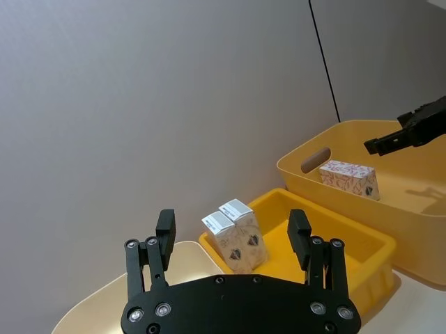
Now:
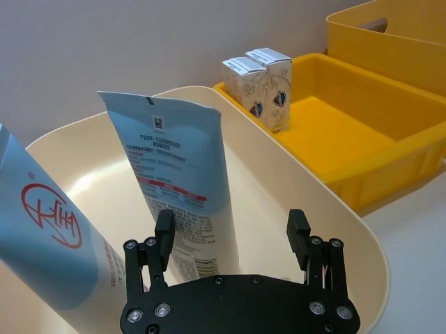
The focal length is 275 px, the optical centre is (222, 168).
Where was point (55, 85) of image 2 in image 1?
[75, 270]
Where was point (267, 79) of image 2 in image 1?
[238, 231]
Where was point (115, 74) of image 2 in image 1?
[120, 249]
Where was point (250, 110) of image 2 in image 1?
[230, 257]
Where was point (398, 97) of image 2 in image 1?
[342, 227]
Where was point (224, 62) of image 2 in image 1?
[203, 220]
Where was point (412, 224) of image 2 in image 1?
out of view
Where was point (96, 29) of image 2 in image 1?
[102, 223]
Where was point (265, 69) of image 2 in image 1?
[234, 224]
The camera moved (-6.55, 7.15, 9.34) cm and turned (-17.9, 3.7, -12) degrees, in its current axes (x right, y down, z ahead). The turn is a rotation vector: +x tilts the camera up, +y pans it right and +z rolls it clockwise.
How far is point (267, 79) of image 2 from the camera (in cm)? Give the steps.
Match in image 1: (238, 231)
Lens distortion: small
With the camera's turn undone = (238, 231) rotated by (17.9, -3.7, 12) degrees = (216, 145)
Disparity in y = 145 − 79 = 66 px
Pixels from centre = 145 − 168 = -23 px
Depth = (focal length × move down − pixels from centre × move ahead) ÷ disparity = (275 × 7.15 − (-23) × 9.34) ÷ 66 = (1966.25 − (-214.82)) ÷ 66 = 2181.07 ÷ 66 = 33.0 cm
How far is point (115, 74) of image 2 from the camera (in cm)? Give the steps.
Match in image 1: (120, 249)
Lens distortion: small
With the camera's turn undone = (120, 249) rotated by (17.9, -3.7, 12) degrees = (97, 138)
Disparity in y = 138 − 74 = 64 px
Pixels from centre = 138 − 168 = -30 px
Depth = (focal length × move down − pixels from centre × move ahead) ÷ disparity = (275 × 7.15 − (-30) × 9.34) ÷ 64 = (1966.25 − (-280.2)) ÷ 64 = 2246.45 ÷ 64 = 35.1 cm
